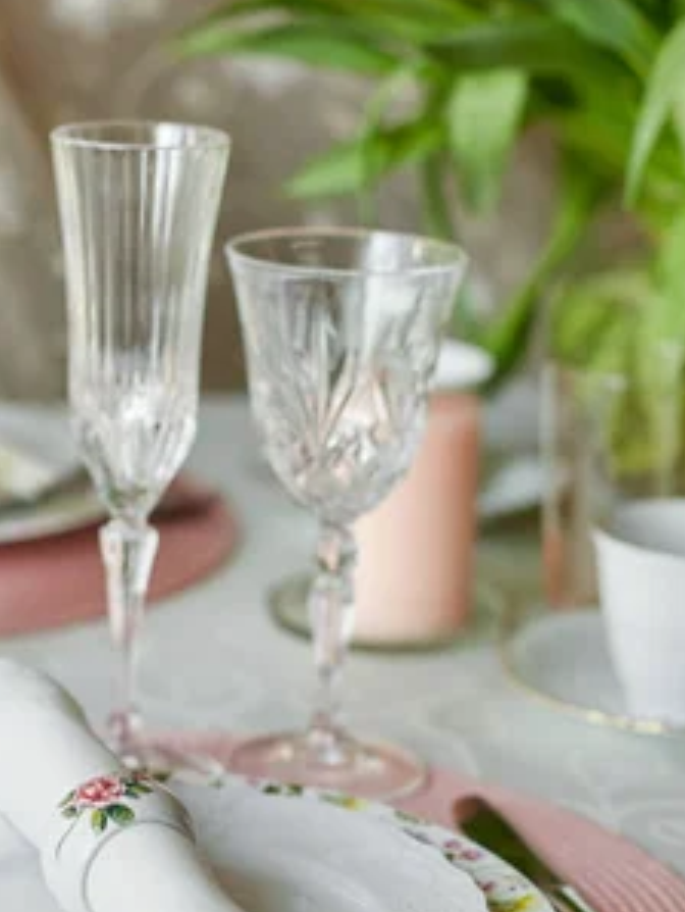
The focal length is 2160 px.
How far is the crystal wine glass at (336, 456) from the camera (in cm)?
93.3
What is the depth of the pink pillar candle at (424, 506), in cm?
116.1
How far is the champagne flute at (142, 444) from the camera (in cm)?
90.9
